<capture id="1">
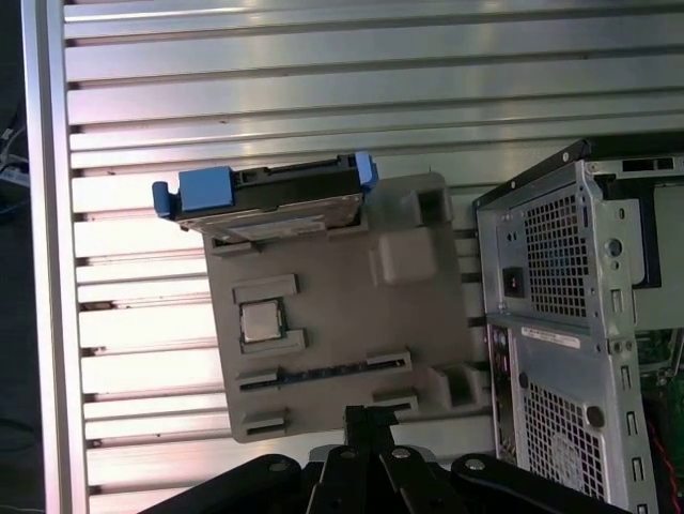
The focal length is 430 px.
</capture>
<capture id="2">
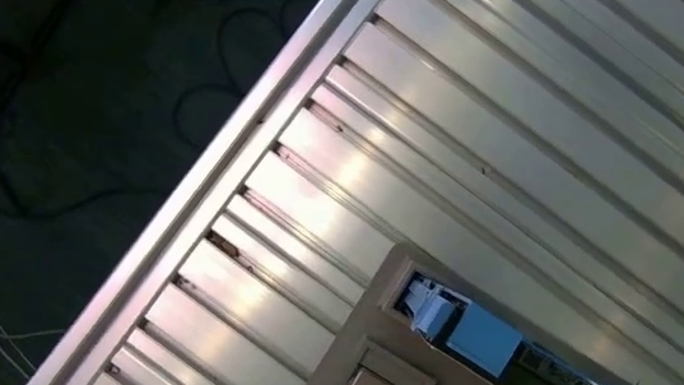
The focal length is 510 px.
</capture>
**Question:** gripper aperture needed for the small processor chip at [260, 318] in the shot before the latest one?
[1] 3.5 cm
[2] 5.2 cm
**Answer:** 1

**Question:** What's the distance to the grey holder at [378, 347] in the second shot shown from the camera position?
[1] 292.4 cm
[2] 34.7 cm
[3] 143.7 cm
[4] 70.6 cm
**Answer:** 2

